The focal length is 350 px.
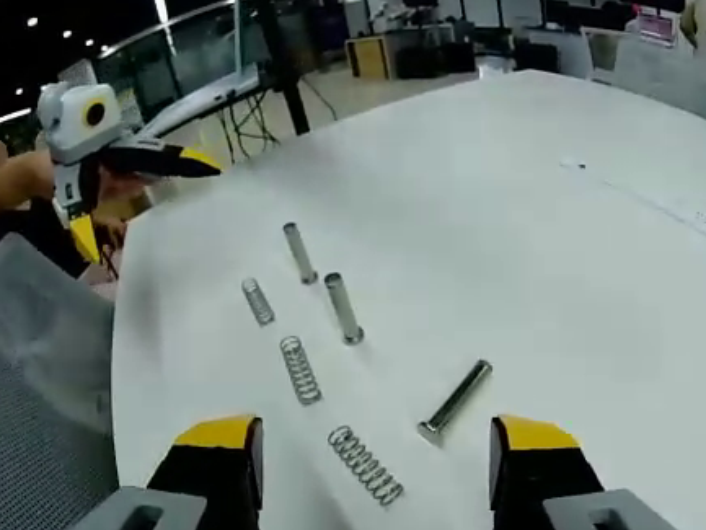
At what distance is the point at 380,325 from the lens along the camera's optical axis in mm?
251

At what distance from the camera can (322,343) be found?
0.250 meters

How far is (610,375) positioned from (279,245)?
329 millimetres

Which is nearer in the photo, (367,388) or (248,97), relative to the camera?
(367,388)

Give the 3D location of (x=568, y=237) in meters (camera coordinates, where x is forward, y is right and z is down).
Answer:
(0.276, 0.200, -0.027)

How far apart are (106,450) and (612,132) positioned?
2.664 feet

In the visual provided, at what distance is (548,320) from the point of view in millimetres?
216

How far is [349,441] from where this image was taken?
0.185m

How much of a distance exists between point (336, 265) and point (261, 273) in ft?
0.258

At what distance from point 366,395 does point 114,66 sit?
20.967 feet

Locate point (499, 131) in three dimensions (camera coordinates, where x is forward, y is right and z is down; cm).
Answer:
(50.5, 24.1, -22.3)

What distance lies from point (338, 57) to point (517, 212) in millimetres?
6165

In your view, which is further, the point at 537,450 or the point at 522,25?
the point at 522,25

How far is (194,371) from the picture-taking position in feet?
0.833

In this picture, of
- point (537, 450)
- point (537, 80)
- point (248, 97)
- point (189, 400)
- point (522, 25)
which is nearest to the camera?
point (537, 450)

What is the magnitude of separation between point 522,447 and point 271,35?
792 mm

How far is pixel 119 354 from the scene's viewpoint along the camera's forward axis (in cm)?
28.8

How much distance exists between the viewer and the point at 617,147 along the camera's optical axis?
0.401 m

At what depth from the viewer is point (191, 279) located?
0.359 metres

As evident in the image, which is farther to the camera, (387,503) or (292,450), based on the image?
(292,450)

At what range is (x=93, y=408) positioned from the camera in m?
0.234

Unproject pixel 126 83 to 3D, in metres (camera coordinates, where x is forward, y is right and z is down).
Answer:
(4.197, -3.750, -2.983)

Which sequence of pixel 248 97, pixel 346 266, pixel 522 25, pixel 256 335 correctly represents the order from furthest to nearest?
pixel 522 25
pixel 248 97
pixel 346 266
pixel 256 335
